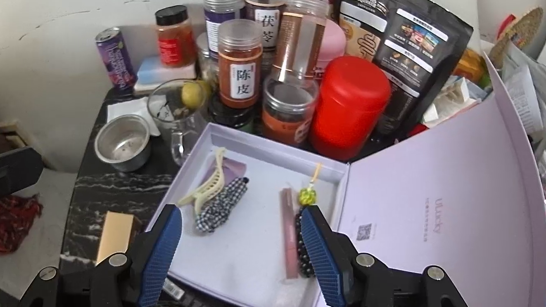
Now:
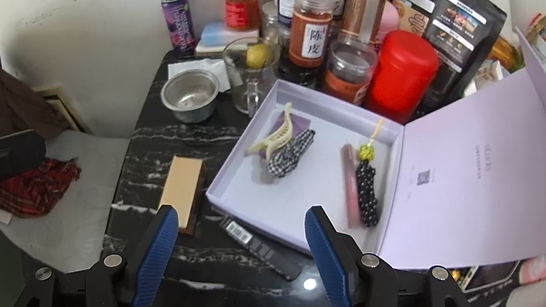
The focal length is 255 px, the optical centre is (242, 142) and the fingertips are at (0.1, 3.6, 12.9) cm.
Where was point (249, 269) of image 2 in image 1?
out of view
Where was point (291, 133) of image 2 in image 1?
[222, 183]
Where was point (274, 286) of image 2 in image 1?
out of view
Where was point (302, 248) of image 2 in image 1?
[236, 300]
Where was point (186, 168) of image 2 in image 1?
[119, 223]
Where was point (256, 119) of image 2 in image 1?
[186, 167]
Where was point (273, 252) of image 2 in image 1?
out of view
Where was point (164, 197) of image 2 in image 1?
[101, 252]
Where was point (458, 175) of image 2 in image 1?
[402, 234]
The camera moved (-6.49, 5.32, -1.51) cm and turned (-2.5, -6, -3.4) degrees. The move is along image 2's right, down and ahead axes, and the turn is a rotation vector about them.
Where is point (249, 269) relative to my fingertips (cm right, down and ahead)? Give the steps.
Match in image 1: out of view, so can't triangulate
Depth ≈ 29.7 cm
Right of the camera ≈ 1.0 cm
Down from the camera ≈ 16.2 cm
Offset = (right, down, depth) - fingertips = (1.0, 16.2, 29.7) - (0.1, 3.6, 12.9) = (0.9, 12.6, 16.8) cm
Between the fingers? no
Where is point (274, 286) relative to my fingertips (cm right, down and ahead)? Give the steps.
Match in image 1: out of view, so can't triangulate
Depth ≈ 28.2 cm
Right of the camera ≈ 4.1 cm
Down from the camera ≈ 18.2 cm
Offset = (right, down, depth) - fingertips = (4.1, 18.2, 28.2) - (0.1, 3.6, 12.9) = (4.0, 14.6, 15.3) cm
Between the fingers? no
